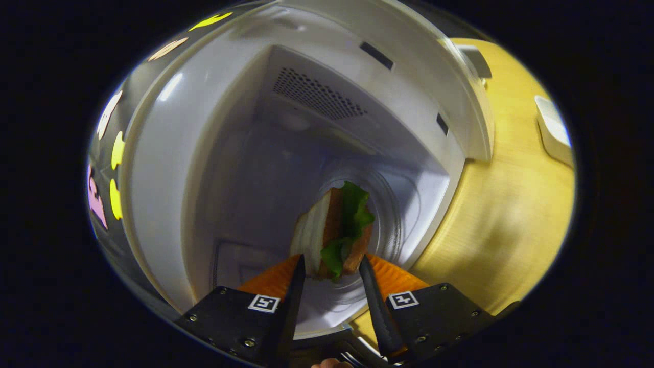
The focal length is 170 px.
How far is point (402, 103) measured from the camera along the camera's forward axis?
0.227 ft

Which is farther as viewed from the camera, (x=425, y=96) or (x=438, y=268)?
(x=438, y=268)

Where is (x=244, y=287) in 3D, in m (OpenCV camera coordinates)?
(-0.050, 0.067, 0.070)

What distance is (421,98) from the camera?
2.88 inches

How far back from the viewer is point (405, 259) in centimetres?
14.1

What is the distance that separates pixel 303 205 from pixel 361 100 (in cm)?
26.8

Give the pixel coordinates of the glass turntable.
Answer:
(398, 220)

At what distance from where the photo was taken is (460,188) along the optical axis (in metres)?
0.149

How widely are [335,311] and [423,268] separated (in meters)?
0.140

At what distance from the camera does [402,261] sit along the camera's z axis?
142 millimetres

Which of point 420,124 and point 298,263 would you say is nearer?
point 420,124

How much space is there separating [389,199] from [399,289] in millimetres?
120

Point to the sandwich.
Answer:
(337, 230)

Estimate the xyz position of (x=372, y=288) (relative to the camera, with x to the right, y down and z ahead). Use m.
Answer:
(0.027, 0.070, 0.080)

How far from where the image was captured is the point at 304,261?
0.129 meters

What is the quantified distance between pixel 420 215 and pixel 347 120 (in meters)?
0.123

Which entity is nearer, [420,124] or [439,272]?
[420,124]

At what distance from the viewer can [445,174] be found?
12.3 centimetres

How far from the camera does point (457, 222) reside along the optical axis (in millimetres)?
141

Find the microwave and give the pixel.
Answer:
(204, 128)
